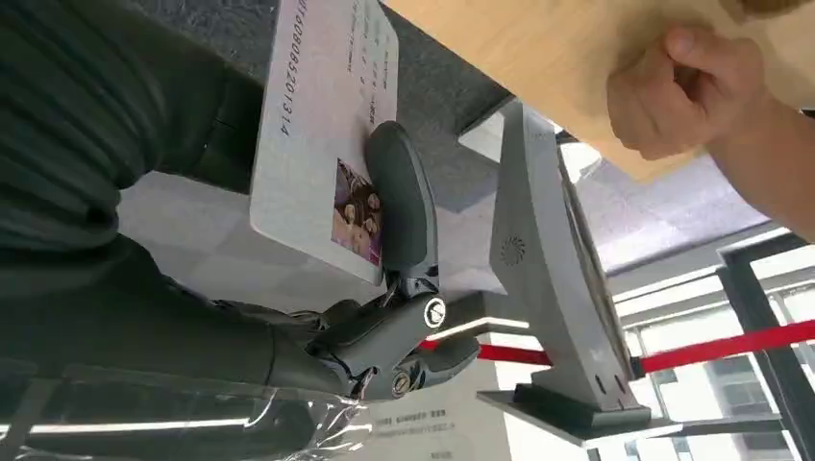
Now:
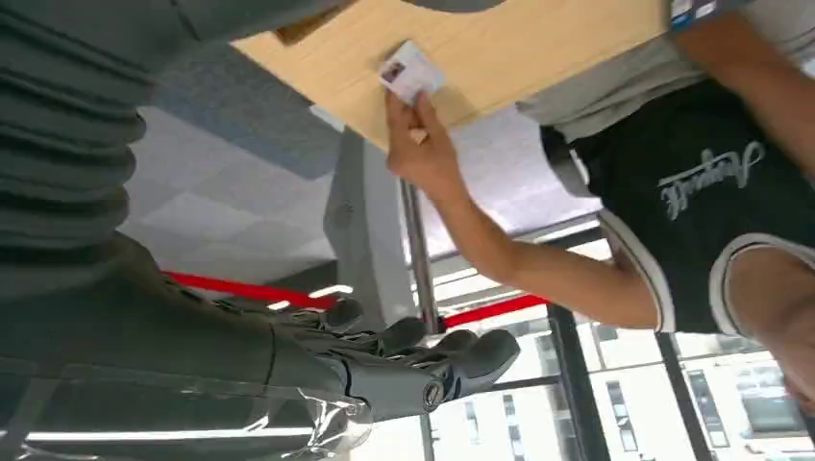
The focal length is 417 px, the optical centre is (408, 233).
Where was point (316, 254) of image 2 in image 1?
[463, 285]
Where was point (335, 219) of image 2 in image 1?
[504, 254]
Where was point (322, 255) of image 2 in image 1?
[470, 286]
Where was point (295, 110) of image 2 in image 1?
[443, 144]
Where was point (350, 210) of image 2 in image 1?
[520, 243]
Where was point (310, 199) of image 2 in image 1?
[458, 231]
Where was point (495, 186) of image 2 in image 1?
[667, 194]
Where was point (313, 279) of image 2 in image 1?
[459, 310]
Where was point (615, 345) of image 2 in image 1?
out of view
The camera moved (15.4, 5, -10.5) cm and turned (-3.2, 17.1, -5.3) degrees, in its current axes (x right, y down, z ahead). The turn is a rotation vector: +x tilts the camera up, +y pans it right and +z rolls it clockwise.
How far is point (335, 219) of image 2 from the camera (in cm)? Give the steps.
In image 1: (504, 254)
Lens distortion: small
Corrected for the turn = (504, 254) rotated by (3.2, -17.1, 5.3) degrees = (377, 233)
Disparity in x = 377 − 335 = 42 px
Pixels from centre = 377 − 408 = -31 px
Depth = (focal length × move right − pixels from centre × move ahead) ÷ disparity = (417 × 15.4 − (-31) × (-10.5)) ÷ 42 = (6421.8 − 325.5) ÷ 42 = 6096.3 ÷ 42 = 145.2 cm
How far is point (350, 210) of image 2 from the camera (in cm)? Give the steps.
In image 1: (520, 243)
Lens distortion: small
Corrected for the turn = (520, 243) rotated by (3.2, -17.1, 5.3) degrees = (393, 224)
Disparity in x = 393 − 350 = 43 px
Pixels from centre = 393 − 408 = -15 px
Depth = (focal length × move right − pixels from centre × move ahead) ÷ disparity = (417 × 15.4 − (-15) × (-10.5)) ÷ 43 = (6421.8 − 157.5) ÷ 43 = 6264.3 ÷ 43 = 145.7 cm
